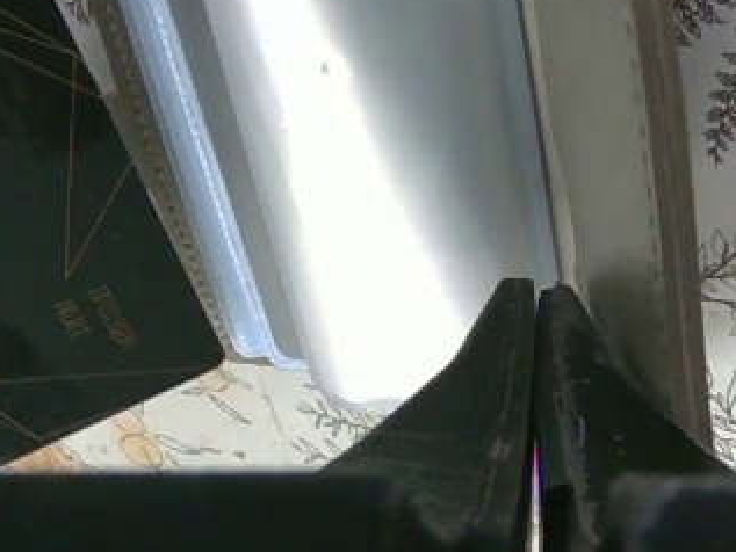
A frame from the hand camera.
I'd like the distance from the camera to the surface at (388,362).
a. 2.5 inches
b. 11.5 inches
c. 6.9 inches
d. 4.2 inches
c. 6.9 inches
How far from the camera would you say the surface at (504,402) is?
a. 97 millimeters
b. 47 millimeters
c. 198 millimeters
a. 97 millimeters
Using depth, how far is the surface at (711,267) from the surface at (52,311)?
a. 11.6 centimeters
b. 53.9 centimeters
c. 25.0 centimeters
a. 11.6 centimeters
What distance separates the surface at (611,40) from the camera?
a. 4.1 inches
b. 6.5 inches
a. 4.1 inches
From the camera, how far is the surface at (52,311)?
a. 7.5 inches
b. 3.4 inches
a. 7.5 inches
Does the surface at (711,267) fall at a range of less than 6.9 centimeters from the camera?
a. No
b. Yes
a. No
